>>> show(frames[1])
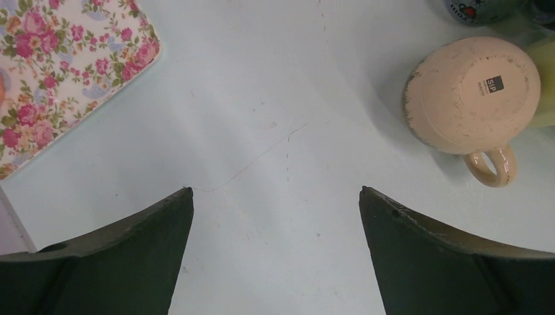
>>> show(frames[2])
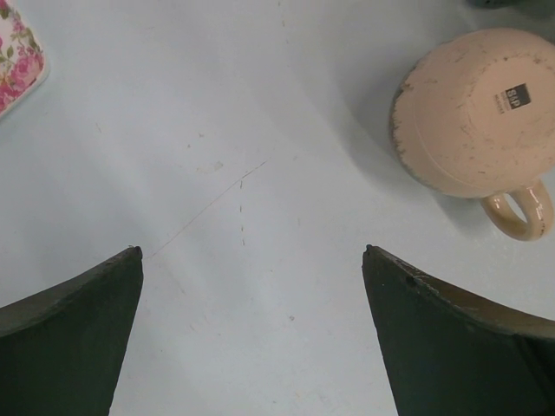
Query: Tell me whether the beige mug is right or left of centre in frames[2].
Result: right
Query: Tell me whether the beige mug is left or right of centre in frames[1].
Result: right
